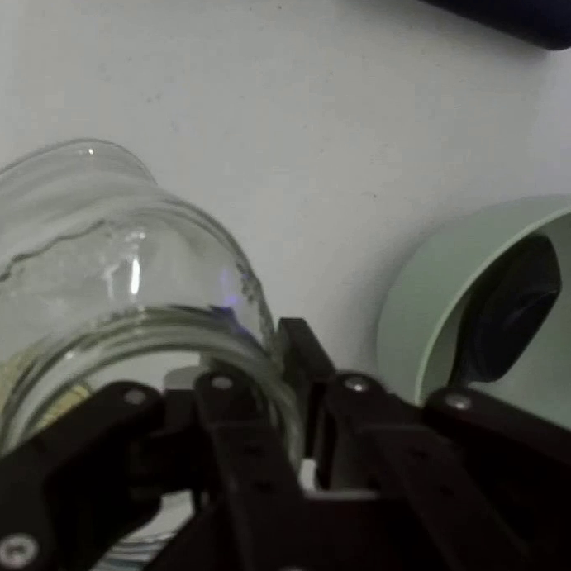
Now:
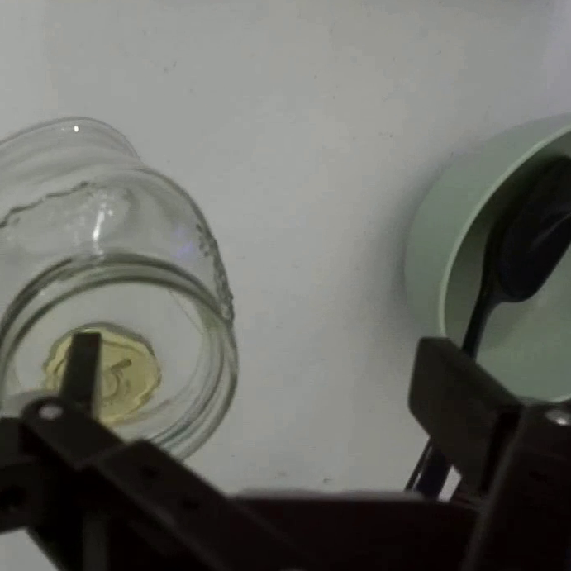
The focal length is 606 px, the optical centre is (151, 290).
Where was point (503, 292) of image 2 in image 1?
[476, 370]
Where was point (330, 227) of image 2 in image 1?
[305, 285]
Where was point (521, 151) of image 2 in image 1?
[514, 229]
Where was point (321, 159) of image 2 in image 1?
[302, 212]
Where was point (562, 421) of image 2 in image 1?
on the gripper
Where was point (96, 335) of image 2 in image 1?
moved
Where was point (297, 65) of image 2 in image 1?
[288, 112]
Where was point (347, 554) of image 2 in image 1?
on the gripper
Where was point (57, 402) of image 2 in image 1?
on the gripper
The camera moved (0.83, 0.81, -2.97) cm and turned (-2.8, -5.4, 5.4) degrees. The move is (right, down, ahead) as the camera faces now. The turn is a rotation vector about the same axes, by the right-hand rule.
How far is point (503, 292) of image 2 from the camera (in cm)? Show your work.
Same point in image 1: (476, 370)
Lens distortion: small
Corrected for the turn = (476, 370) rotated by (2.8, 5.4, -5.4) degrees = (557, 309)
Shift in x = 557 - 503 = 54 px
Pixels from centre = 557 - 151 = 406 px
Depth = (focal length · move right - pixels from centre · move ahead) / shift = (606 · 0.83 - 406 · (-2.97)) / 54 = (502.98 - (-1205.82)) / 54 = 1708.8 / 54 = 31.6 cm
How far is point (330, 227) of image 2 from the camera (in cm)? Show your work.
Same point in image 1: (305, 285)
Lens distortion: small
Corrected for the turn = (305, 285) rotated by (2.8, 5.4, -5.4) degrees = (365, 237)
Shift in x = 365 - 330 = 35 px
Pixels from centre = 365 - 151 = 214 px
Depth = (focal length · move right - pixels from centre · move ahead) / shift = (606 · 0.83 - 214 · (-2.97)) / 35 = (502.98 - (-635.58)) / 35 = 1138.56 / 35 = 32.5 cm
